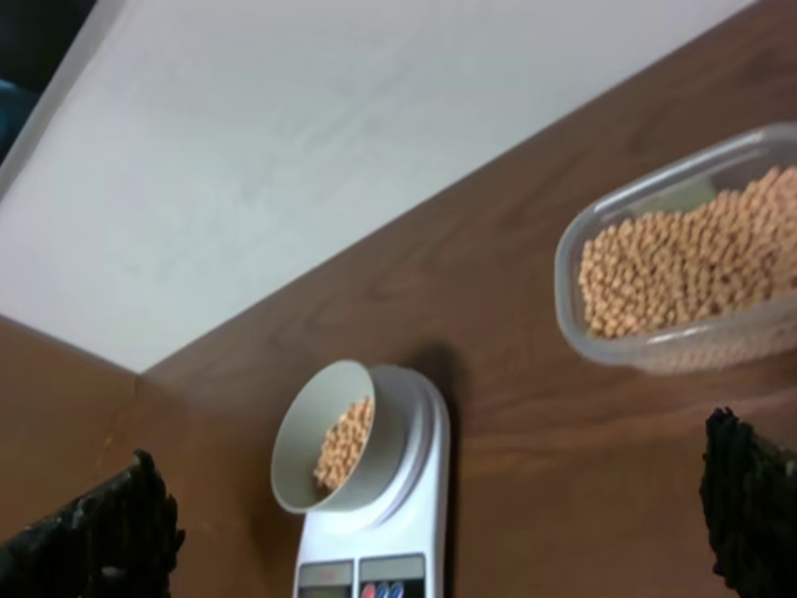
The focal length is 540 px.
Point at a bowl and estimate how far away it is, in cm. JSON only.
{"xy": [341, 384], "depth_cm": 45.5}
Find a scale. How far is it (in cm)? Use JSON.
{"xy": [374, 547], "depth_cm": 40.1}
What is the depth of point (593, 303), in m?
0.331
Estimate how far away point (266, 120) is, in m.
0.584
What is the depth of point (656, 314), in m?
0.304
